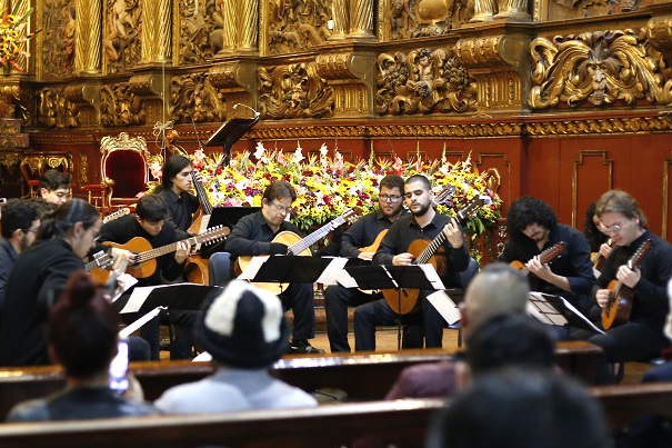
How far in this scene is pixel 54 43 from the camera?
2153cm

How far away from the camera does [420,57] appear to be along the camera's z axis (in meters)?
13.8

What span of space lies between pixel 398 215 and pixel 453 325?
6.98 ft

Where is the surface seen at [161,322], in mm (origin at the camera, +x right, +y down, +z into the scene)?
(-1286, 730, 9432)

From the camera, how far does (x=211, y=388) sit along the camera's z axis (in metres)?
3.77

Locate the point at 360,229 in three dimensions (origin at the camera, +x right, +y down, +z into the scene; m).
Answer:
(0.18, 0.04, 9.78)

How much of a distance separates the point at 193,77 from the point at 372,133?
14.4 feet

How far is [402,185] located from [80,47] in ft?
40.2

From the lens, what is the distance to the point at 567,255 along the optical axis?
8.18 m

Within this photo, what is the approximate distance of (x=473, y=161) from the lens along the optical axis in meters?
13.0

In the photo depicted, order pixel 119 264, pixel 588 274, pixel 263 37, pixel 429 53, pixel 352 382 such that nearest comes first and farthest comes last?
pixel 352 382 → pixel 119 264 → pixel 588 274 → pixel 429 53 → pixel 263 37

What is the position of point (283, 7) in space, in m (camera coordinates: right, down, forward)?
(-0.66, -2.73, 16.23)

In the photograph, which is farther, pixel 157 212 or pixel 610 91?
pixel 610 91

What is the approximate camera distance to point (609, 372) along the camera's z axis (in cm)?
788

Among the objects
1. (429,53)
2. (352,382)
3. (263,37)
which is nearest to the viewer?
(352,382)

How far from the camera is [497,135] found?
12738 mm

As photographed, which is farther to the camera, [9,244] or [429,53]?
[429,53]

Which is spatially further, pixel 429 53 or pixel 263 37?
pixel 263 37

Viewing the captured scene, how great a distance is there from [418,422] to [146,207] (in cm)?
530

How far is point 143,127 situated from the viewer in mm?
18875

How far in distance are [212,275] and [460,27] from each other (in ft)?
17.3

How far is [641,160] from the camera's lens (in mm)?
11287

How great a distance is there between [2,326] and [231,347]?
2.24 m
